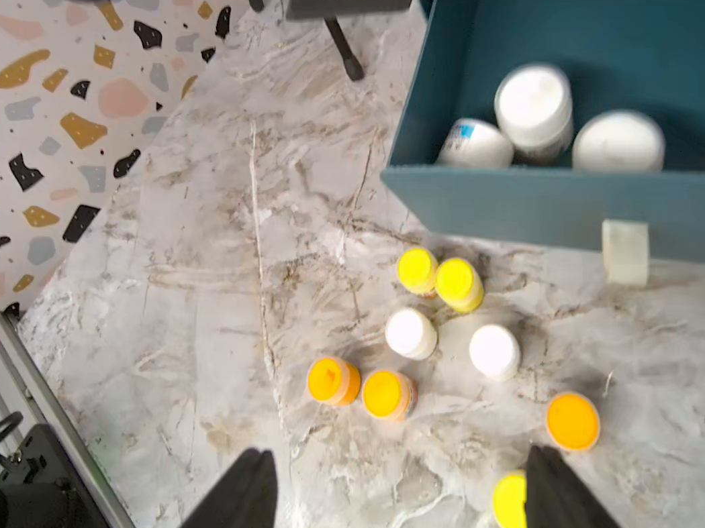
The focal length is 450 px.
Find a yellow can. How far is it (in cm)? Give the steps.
Location: (460, 289)
Edge pixels: (439, 265), (479, 305)
Size in the image = sqrt((479 - 439)**2 + (305 - 265)**2) = 57 px
Real size ~ 4.3 cm
Distance from the camera = focal length * real size / size in the image = 450 * 4.3 / 57 = 33.9 cm
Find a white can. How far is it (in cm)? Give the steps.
Location: (532, 96)
Edge pixels: (496, 115), (571, 113)
Size in the image = sqrt((571 - 496)**2 + (115 - 113)**2) = 75 px
Real size ~ 3.3 cm
Distance from the camera = focal length * real size / size in the image = 450 * 3.3 / 75 = 19.8 cm
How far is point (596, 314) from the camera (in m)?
0.334
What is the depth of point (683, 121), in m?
0.209
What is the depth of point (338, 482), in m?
0.355
